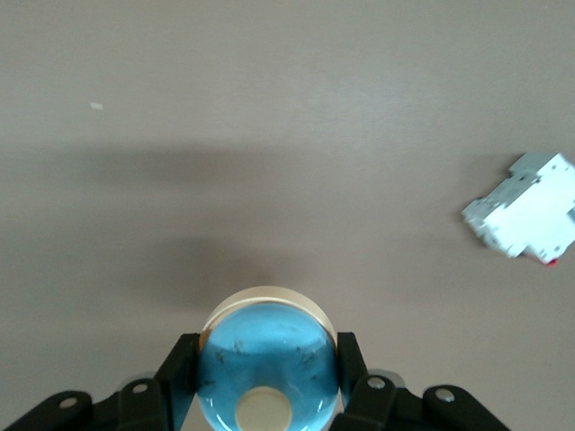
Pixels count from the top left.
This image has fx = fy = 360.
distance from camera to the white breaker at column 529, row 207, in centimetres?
27.4

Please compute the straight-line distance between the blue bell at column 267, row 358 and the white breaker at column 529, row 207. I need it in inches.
9.8

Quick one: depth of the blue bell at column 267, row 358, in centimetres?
13.0

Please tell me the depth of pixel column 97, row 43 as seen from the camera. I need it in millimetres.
273

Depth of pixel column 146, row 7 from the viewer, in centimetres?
26.9

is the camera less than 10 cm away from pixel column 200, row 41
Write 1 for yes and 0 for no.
0

